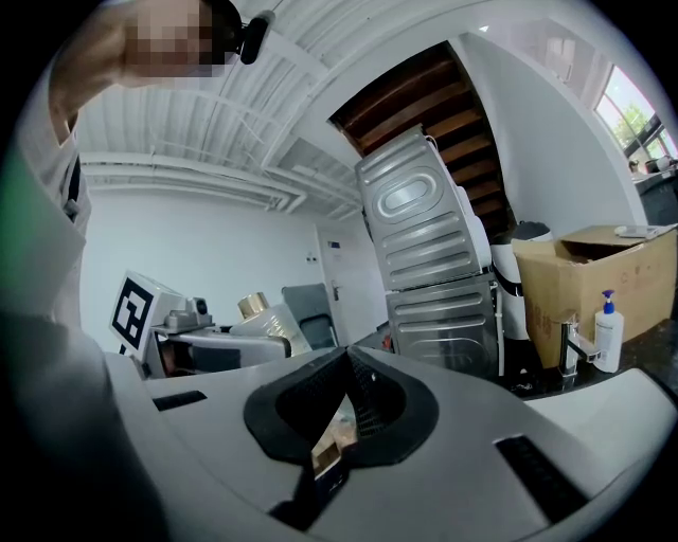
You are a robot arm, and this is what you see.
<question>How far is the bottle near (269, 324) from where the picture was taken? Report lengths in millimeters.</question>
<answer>About 128 millimeters</answer>
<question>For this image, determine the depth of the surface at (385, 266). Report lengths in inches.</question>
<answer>About 32.0 inches</answer>
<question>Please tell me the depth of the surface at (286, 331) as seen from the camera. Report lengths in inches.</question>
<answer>About 5.3 inches</answer>
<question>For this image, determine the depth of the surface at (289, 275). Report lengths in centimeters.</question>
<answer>About 197.4 centimeters</answer>
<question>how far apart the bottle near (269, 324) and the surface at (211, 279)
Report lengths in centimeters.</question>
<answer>About 170.9 centimeters</answer>
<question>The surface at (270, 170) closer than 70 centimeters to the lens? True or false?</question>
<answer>False</answer>
